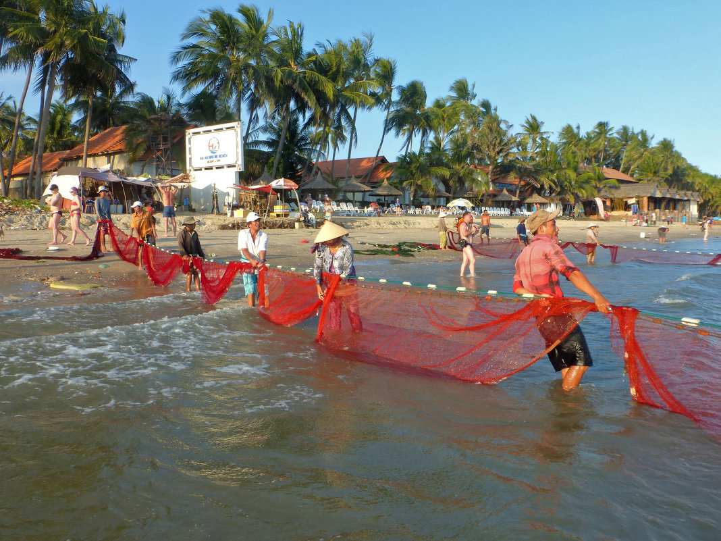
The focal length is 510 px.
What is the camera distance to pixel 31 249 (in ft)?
44.9

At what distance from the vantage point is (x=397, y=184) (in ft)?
143

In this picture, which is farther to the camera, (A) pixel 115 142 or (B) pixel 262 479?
(A) pixel 115 142

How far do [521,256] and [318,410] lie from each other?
235 cm

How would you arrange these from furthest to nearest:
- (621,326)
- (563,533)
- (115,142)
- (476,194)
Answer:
(476,194), (115,142), (621,326), (563,533)

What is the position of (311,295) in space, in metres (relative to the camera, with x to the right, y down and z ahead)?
(-0.64, 0.33, 6.67)

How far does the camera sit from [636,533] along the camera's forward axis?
2.88 meters

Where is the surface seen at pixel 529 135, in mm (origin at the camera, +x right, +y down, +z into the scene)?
(17380, -13876, 52531)

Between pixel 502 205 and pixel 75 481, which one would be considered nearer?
pixel 75 481

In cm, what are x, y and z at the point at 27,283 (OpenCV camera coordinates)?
(-655, 25, 1005)

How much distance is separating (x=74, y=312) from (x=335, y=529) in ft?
22.0

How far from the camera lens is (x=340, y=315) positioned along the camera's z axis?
6156 millimetres

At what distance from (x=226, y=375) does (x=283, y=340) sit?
1.48 m

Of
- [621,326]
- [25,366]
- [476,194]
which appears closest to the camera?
[621,326]

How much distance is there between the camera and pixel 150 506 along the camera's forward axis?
300 centimetres

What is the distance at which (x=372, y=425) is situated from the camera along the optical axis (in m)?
4.22

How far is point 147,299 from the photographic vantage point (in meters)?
9.23

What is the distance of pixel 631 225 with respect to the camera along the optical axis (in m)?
47.1

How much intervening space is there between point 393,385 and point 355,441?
1279mm

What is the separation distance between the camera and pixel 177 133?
33.0 meters

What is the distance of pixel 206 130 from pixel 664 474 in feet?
84.8

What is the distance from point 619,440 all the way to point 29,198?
28658 mm

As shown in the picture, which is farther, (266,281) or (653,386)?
(266,281)
